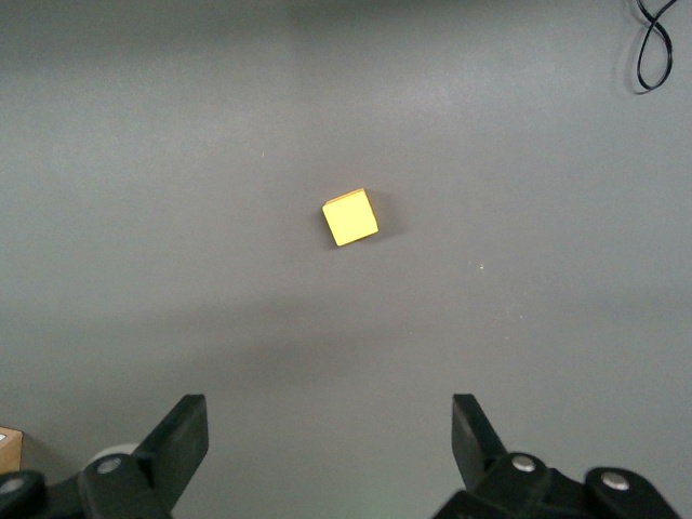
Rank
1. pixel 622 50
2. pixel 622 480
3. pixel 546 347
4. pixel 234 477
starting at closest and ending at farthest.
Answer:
pixel 622 480, pixel 622 50, pixel 546 347, pixel 234 477

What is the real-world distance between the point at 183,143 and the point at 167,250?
140 mm

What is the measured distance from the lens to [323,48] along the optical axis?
1.599 feet

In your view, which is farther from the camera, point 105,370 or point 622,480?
point 105,370

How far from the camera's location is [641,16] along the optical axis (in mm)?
469

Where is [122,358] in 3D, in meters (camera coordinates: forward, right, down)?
(0.586, -0.319, 0.137)

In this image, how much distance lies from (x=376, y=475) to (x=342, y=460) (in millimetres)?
57

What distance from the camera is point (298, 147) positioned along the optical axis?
0.513 m

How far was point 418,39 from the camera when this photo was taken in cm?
48.2

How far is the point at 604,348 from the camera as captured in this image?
0.559 metres

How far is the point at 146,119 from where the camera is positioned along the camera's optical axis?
20.16 inches

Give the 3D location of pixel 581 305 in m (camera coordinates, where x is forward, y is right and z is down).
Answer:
(0.546, 0.305, 0.058)

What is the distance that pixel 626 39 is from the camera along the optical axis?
474 mm

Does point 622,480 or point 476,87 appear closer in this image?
point 622,480

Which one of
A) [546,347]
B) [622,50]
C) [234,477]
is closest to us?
[622,50]

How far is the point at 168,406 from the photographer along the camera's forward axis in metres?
0.600

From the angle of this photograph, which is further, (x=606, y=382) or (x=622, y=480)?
(x=606, y=382)

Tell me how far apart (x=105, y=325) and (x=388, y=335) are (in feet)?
1.284

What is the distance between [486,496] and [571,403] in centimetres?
58.0

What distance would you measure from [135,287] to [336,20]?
42.4 centimetres

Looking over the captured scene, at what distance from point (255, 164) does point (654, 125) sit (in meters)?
0.483

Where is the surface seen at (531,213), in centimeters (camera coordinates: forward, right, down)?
(52.2, 22.8, -6.0)

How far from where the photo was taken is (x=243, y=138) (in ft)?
1.684
